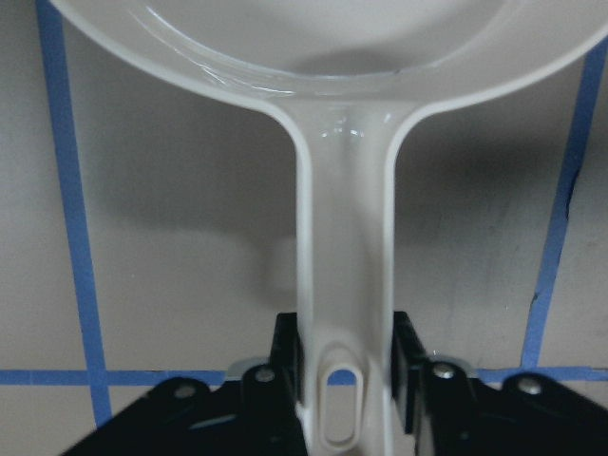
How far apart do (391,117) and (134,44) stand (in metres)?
0.091

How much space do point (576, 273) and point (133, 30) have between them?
0.773ft

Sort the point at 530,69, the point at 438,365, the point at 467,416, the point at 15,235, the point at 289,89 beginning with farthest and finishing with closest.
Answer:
the point at 15,235, the point at 289,89, the point at 530,69, the point at 438,365, the point at 467,416

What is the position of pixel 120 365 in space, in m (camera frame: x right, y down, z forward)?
(-0.101, 0.073, 0.235)

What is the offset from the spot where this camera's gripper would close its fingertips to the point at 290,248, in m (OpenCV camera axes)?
(-0.022, -0.028, 0.061)

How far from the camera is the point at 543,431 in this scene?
0.309 feet

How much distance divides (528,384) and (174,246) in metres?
0.165

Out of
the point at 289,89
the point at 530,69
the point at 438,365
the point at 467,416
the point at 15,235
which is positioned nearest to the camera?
the point at 467,416

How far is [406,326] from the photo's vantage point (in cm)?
14.0

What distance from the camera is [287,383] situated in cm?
10.7

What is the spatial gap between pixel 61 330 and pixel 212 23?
0.168 metres

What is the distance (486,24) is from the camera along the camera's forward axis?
7.30 inches

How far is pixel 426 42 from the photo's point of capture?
0.188 metres

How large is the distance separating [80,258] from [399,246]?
6.17 inches

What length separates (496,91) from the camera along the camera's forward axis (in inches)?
5.63

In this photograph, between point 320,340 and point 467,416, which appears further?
point 320,340

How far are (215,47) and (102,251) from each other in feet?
0.363

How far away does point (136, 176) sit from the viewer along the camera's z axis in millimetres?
205

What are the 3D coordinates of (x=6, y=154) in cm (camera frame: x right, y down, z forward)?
(-13.7, -3.3, 19.9)

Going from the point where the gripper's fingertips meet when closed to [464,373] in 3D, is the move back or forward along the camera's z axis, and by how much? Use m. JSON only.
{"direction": "back", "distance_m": 0.049}

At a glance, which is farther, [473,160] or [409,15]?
[473,160]

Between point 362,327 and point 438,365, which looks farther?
point 362,327

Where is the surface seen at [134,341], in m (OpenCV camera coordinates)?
(-0.092, 0.060, 0.231)

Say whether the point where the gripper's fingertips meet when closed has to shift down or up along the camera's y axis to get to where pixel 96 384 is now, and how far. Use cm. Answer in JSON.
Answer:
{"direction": "down", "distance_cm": 4.6}

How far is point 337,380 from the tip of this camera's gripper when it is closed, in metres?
0.092

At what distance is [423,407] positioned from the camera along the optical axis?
10.1 centimetres

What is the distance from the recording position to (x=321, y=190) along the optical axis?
0.151 meters
